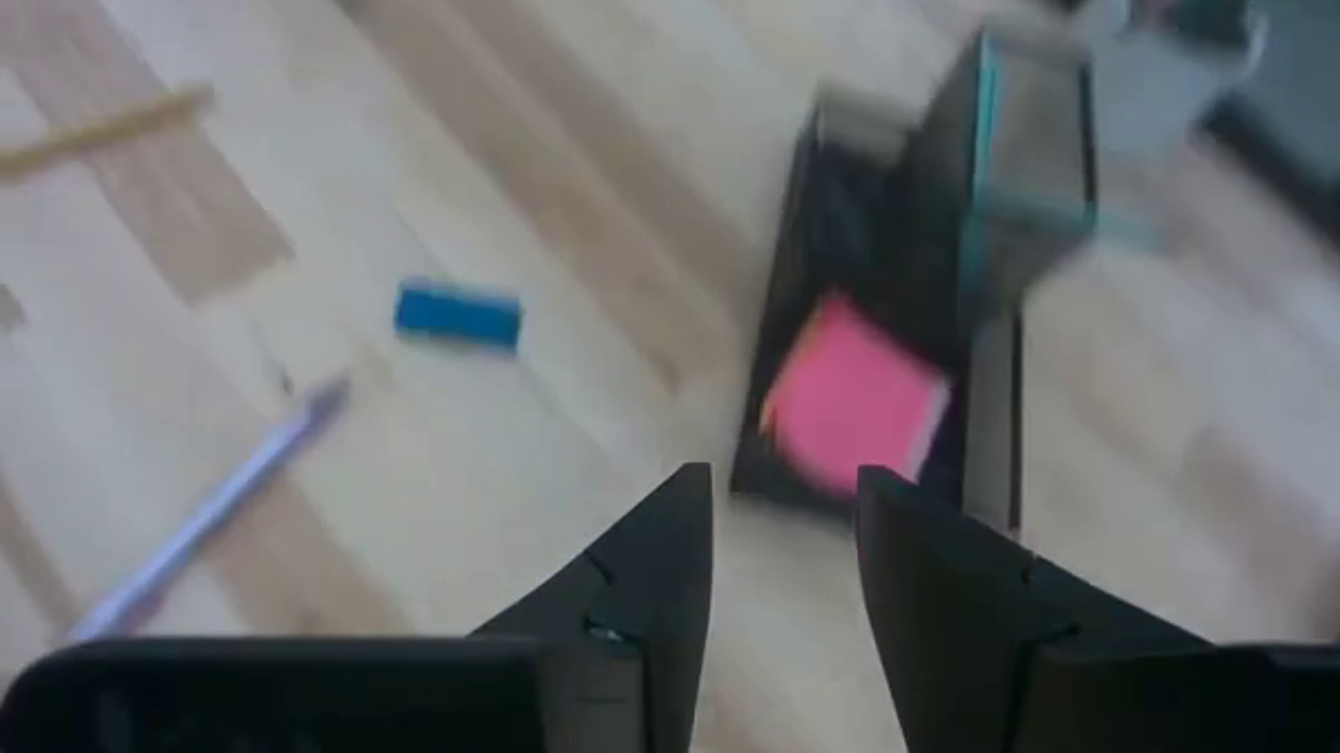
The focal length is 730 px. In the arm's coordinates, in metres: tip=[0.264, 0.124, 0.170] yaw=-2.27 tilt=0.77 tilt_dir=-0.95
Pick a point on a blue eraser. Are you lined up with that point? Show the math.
Blue eraser: at (450, 313)
Going straight down, the gripper lands at: (630, 590)
Error right in the picture ≈ -0.081 m
Error up in the picture ≈ 0.111 m
Picture right, in the arm's axes = (cos(yaw), sin(yaw)) = (cos(-2.27), sin(-2.27)) = (-0.644, -0.765)
Picture up, in the arm's axes = (-sin(yaw), cos(yaw)) = (0.765, -0.644)
Move = error right · picture right + error up · picture up = -0.081 · (-0.644, -0.765) + 0.111 · (0.765, -0.644) = (0.137, -0.010) m
Goal = tip + move = (0.264, 0.124) + (0.137, -0.010) = (0.401, 0.114) m
Distance to move = √(0.137² + (-0.010)²) = 0.137 m
Lined up (within 0.02 m)? 0.137 ≥ 0.02, so no
